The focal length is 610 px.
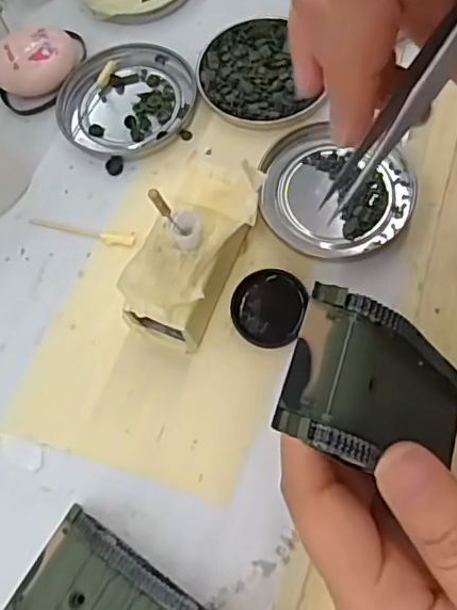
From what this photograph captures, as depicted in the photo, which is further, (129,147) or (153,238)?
(129,147)

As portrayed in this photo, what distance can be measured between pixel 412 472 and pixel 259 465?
110mm

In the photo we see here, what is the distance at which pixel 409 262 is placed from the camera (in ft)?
0.966

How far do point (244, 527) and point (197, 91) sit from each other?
21.6 centimetres

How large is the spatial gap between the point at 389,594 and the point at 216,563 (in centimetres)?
9.8

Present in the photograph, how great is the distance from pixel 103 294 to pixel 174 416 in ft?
0.222

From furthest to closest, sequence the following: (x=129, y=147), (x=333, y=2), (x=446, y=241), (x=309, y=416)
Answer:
1. (x=129, y=147)
2. (x=446, y=241)
3. (x=309, y=416)
4. (x=333, y=2)

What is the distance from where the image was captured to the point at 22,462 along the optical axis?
0.290 m

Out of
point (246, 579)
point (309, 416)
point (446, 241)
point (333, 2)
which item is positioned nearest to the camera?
point (333, 2)

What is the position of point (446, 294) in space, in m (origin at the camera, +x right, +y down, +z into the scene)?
(0.102, -0.006, 0.287)

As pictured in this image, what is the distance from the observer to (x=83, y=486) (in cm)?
28.2

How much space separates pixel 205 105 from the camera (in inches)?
13.04

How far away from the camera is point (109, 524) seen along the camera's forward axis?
0.908ft

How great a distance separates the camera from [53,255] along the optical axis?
1.049ft

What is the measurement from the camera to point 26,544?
27.9 cm

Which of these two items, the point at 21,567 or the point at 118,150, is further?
the point at 118,150

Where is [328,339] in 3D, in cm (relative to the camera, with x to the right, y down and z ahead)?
(2.9, 0.9, 18.3)

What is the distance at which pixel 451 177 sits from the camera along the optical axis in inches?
11.82

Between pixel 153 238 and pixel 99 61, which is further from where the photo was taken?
pixel 99 61

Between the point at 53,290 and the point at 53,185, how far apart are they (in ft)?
0.202

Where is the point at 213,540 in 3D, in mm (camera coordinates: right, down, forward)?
(-5, 89, 271)

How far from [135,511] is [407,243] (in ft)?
0.552

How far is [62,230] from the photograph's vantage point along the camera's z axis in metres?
0.324
